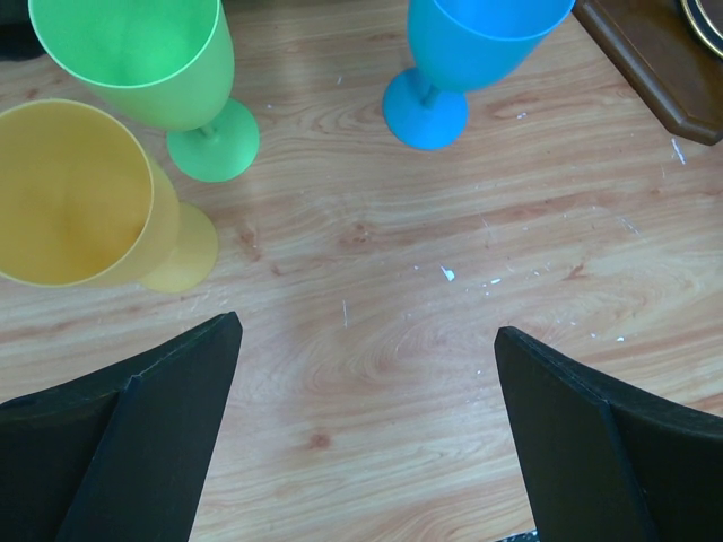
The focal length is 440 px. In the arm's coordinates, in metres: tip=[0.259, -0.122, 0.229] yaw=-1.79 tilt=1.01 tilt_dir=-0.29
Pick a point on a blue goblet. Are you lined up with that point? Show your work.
Blue goblet: at (468, 44)
Spot straight below the gripper: (342, 331)
Offset right in the picture ≈ 0.055 m
Offset up in the picture ≈ 0.149 m
Picture right, in the arm's axes = (cos(yaw), sin(yaw)) = (cos(-1.79), sin(-1.79)) = (-0.217, -0.976)
Picture up, in the arm's axes = (-sin(yaw), cos(yaw)) = (0.976, -0.217)
Move = offset right × picture right + offset up × picture up = 0.055 × (-0.217, -0.976) + 0.149 × (0.976, -0.217) = (0.133, -0.086) m
Goal = tip + move = (0.259, -0.122) + (0.133, -0.086) = (0.392, -0.208) m
Distance to move = √(0.133² + (-0.086)²) = 0.158 m
Lined up (within 0.02 m)? 0.158 ≥ 0.02, so no
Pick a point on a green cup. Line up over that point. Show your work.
Green cup: at (154, 57)
Spot straight below the gripper: (342, 331)
Offset right in the picture ≈ -0.129 m
Offset up in the picture ≈ 0.170 m
Picture right, in the arm's axes = (cos(yaw), sin(yaw)) = (cos(-1.79), sin(-1.79)) = (-0.217, -0.976)
Picture up, in the arm's axes = (-sin(yaw), cos(yaw)) = (0.976, -0.217)
Move = offset right × picture right + offset up × picture up = -0.129 × (-0.217, -0.976) + 0.170 × (0.976, -0.217) = (0.194, 0.089) m
Goal = tip + move = (0.259, -0.122) + (0.194, 0.089) = (0.453, -0.033) m
Distance to move = √(0.194² + 0.089²) = 0.213 m
Already lined up (within 0.02 m)? 0.213 ≥ 0.02, so no
